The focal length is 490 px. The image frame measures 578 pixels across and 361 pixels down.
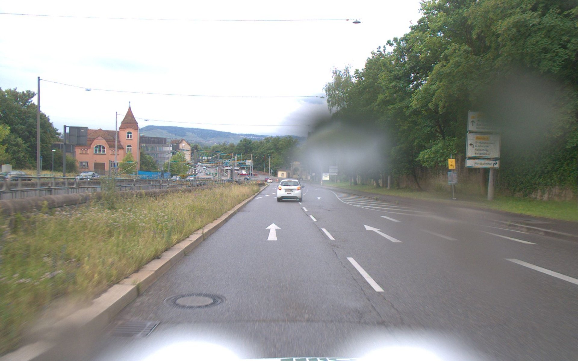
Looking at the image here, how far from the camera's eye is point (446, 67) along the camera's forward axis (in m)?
28.0

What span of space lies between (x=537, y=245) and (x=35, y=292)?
1085cm

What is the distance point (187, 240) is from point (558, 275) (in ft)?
23.3

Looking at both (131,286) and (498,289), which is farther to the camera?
(498,289)

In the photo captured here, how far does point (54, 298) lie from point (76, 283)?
70 cm

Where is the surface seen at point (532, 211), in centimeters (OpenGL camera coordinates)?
(1001, -137, -2035)

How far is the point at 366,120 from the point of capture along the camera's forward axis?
6833 centimetres

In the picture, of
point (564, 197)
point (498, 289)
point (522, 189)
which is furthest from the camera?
point (522, 189)

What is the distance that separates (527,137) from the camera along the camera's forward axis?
95.5 ft

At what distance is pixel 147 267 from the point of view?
726cm

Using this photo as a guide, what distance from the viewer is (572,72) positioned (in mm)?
25966

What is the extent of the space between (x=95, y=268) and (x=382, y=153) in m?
45.0

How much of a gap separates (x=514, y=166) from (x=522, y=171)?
1.44 meters

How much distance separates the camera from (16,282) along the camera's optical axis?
506cm

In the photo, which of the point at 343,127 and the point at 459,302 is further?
the point at 343,127

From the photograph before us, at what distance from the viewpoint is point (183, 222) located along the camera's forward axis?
1097cm

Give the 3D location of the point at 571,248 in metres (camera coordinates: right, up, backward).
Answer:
(6.36, -1.56, -11.14)

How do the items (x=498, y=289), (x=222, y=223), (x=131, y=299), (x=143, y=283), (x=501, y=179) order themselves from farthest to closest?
1. (x=501, y=179)
2. (x=222, y=223)
3. (x=498, y=289)
4. (x=143, y=283)
5. (x=131, y=299)

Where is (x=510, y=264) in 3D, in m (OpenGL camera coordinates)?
(3.95, -1.51, -8.84)

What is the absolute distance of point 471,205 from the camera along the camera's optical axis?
85.9 feet

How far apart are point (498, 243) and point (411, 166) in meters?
36.8

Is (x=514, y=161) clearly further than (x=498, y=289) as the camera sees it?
Yes

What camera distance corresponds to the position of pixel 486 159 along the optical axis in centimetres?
2985
